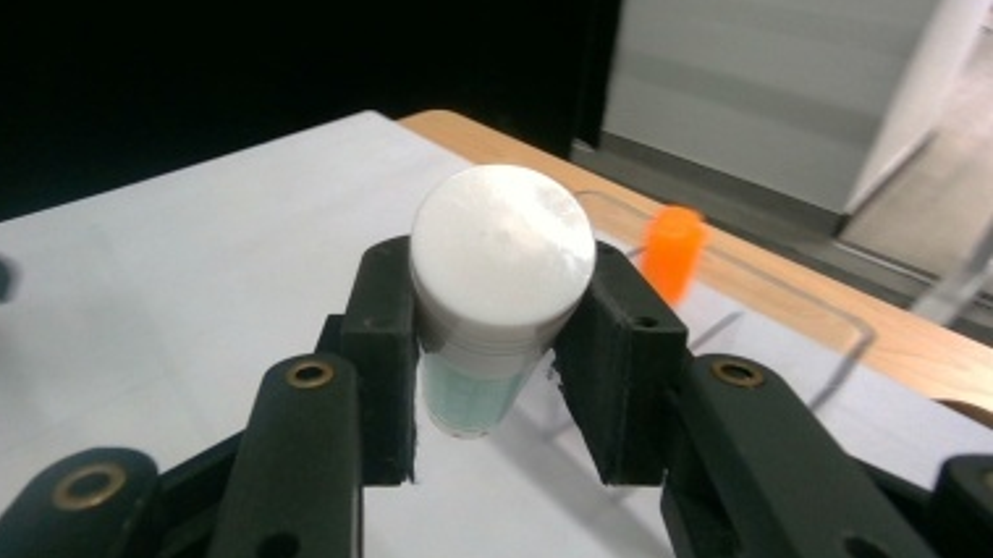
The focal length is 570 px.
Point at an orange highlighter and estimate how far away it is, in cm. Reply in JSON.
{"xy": [674, 231], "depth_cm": 21.5}
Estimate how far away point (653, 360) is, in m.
0.073
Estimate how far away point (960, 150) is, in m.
1.869
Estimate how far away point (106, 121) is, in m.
0.896
